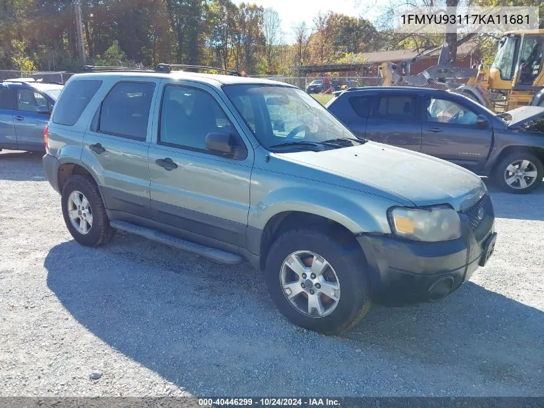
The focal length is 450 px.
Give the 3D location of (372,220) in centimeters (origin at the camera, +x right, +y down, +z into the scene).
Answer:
(68, 11, 308)

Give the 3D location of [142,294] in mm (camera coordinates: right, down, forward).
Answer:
(-1176, 821, 4122)

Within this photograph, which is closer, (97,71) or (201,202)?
(201,202)

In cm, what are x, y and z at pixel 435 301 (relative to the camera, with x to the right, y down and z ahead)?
(116, 69, 323)

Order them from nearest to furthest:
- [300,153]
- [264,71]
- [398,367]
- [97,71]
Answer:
[398,367]
[300,153]
[97,71]
[264,71]

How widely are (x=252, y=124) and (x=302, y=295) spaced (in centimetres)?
149

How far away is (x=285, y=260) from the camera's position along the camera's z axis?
3.46 m

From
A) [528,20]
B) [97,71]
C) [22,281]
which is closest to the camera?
[22,281]

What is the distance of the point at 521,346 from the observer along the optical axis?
3.36m

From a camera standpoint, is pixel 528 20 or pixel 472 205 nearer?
pixel 472 205

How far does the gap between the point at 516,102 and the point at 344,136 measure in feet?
38.1

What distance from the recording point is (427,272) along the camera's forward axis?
9.96 ft

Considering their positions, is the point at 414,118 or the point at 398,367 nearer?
the point at 398,367

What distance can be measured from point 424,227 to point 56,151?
4.17 m

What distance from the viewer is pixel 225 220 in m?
3.85

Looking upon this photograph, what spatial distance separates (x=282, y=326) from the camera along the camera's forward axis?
3.61 meters

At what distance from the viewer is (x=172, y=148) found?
4.15 meters

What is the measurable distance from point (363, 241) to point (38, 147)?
9520 millimetres

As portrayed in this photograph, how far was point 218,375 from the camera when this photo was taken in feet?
9.83

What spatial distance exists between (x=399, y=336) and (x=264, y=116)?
86.1 inches

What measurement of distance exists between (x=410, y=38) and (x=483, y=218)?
30296mm

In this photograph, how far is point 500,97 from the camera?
15.5m

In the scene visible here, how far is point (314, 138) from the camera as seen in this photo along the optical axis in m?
4.14
